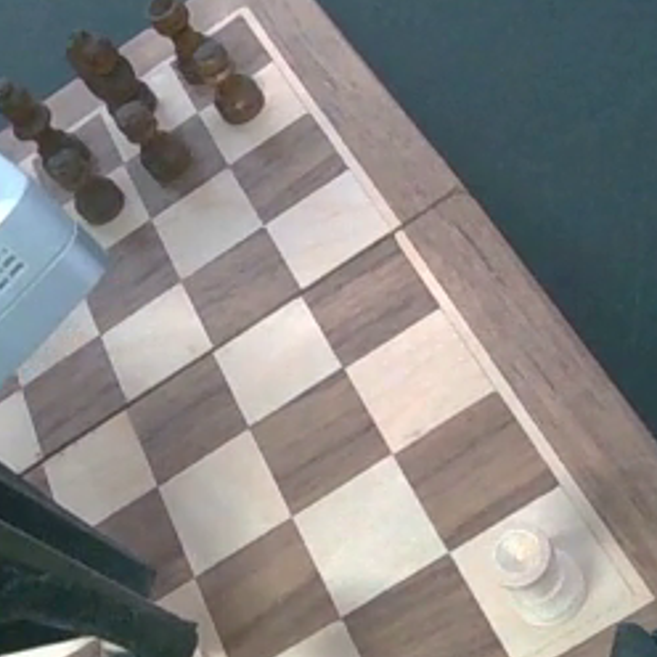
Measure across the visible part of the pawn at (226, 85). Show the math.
Real span ≈ 2.7 cm
Edges: (197, 51), (252, 115)
Apparent span = √((252 - 197)² + (115 - 51)²) = 84 px
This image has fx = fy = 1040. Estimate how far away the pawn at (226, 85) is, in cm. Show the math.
Depth = focal length · real span / apparent span = 1040 · 2.7 / 84 = 33.4 cm
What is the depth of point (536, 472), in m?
0.246
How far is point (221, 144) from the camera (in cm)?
33.9
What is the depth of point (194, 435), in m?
0.291
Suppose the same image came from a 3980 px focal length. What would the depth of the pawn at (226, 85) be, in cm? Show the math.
Depth = focal length · real span / apparent span = 3980 · 2.7 / 84 = 127.9 cm
